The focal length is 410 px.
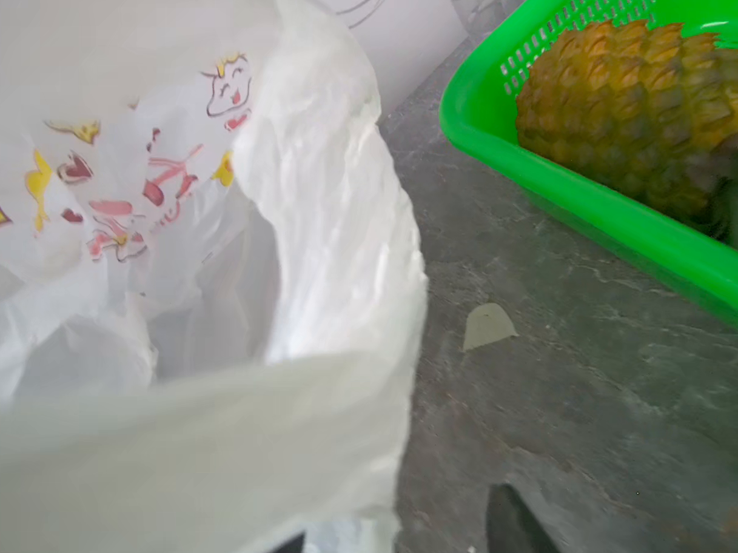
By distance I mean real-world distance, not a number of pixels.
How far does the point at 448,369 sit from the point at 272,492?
159 millimetres

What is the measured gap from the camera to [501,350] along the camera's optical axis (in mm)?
261

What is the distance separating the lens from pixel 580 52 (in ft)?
0.708

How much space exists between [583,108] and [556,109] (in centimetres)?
1.7

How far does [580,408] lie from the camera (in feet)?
0.706

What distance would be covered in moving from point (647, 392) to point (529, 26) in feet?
0.781

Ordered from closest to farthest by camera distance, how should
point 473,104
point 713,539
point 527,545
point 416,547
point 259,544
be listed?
point 527,545, point 259,544, point 713,539, point 416,547, point 473,104

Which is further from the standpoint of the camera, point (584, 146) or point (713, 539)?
point (584, 146)

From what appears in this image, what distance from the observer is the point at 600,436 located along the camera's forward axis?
0.667 ft

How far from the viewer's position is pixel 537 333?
0.252m

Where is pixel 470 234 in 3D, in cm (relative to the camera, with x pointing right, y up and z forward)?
(8.5, 3.2, 33.2)

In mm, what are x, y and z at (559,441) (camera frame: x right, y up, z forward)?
(103, -83, 213)

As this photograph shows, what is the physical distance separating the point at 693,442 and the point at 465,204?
0.228m

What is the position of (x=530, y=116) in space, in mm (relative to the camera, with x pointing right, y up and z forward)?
(99, 91, 241)

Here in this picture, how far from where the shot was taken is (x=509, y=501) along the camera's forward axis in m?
0.083

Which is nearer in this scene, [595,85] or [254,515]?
[254,515]

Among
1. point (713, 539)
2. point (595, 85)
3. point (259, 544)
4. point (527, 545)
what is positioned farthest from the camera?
point (595, 85)

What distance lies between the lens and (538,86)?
0.237 meters

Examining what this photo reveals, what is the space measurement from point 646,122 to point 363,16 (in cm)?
45.2

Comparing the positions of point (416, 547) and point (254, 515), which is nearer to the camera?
point (254, 515)

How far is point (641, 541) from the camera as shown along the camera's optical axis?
0.568 ft

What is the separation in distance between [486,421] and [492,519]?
15.5cm

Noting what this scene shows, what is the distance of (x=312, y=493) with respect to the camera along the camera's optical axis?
0.149 m
